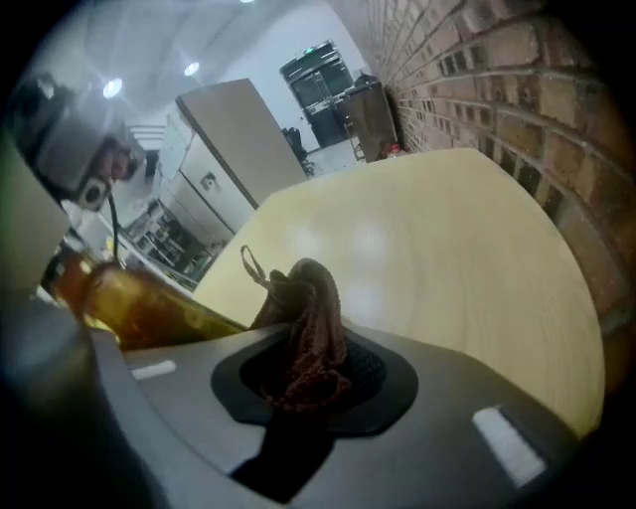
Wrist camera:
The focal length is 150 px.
> The spot at column 237, row 160 to the spot at column 409, row 277, how far?
Options: 1667 millimeters | 3396 millimeters | 818 millimeters
1667 millimeters
> How far does the camera sit from the spot at column 409, row 277?
Options: 124 millimeters | 72 millimeters | 42 millimeters
124 millimeters
> Depth estimate for the spot at column 269, row 261, please.
Options: 117 millimeters | 466 millimeters | 233 millimeters
233 millimeters
> Give the depth of the spot at column 237, row 160 relative to the camera.
Options: 1230 millimeters | 2109 millimeters
1230 millimeters
> How far is the spot at column 319, row 254 beyond the spot at column 392, row 331 as seen from the camera?
Options: 96 millimeters | 45 millimeters | 204 millimeters | 21 millimeters
96 millimeters
> Estimate how far from the lens the spot at column 440, row 279 is.
Options: 176 millimeters | 109 millimeters
109 millimeters
